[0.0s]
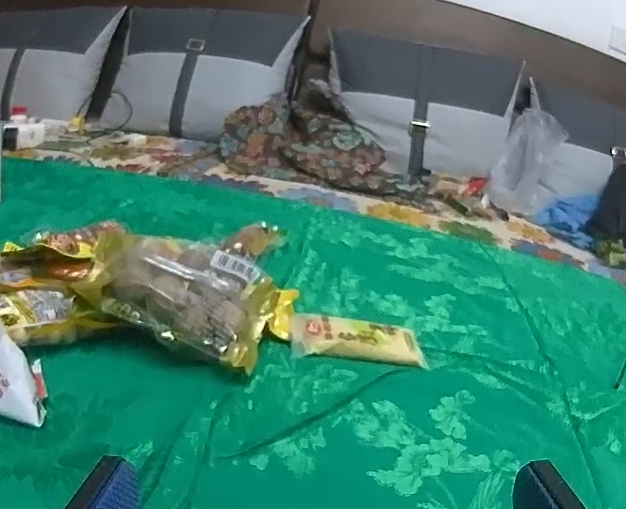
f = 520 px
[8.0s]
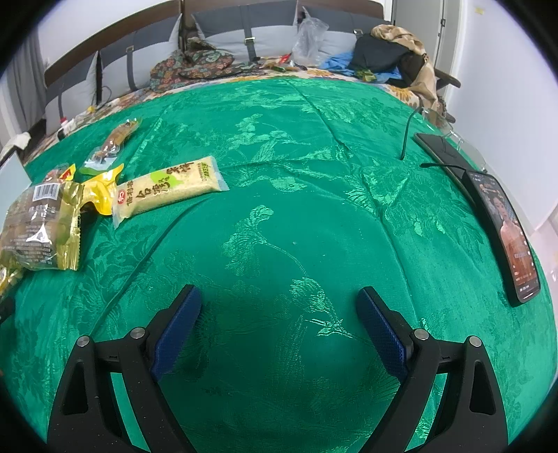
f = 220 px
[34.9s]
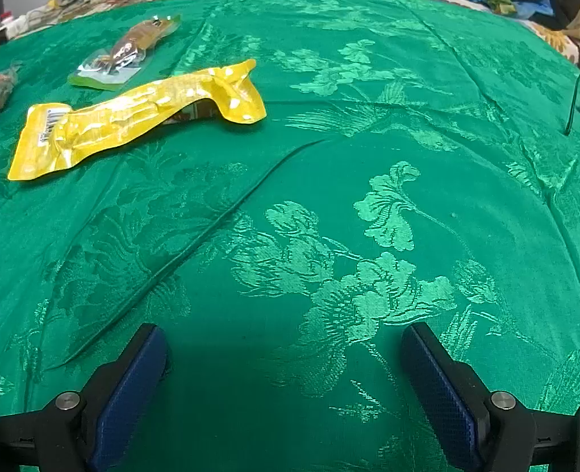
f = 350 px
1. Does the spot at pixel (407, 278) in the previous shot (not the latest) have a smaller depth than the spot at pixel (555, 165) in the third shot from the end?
Yes
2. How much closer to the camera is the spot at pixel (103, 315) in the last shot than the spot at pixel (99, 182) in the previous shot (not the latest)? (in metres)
0.032 m
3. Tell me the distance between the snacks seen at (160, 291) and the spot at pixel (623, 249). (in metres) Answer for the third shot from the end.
~1.149 m
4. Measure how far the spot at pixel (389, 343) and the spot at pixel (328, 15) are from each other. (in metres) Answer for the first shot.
~1.407 m
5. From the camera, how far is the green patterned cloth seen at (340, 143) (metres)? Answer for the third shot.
~0.185 m
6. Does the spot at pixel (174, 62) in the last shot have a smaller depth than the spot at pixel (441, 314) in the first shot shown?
Yes
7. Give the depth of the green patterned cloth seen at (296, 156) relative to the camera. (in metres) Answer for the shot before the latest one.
~0.196 m
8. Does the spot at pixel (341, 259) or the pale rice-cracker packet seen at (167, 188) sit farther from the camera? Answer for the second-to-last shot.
The pale rice-cracker packet seen at (167, 188)
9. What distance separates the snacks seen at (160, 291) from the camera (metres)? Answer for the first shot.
~0.303 m
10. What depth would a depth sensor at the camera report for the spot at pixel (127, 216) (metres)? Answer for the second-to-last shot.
~0.146 m
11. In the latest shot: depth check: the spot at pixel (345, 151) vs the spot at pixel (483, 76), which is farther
The spot at pixel (483, 76)
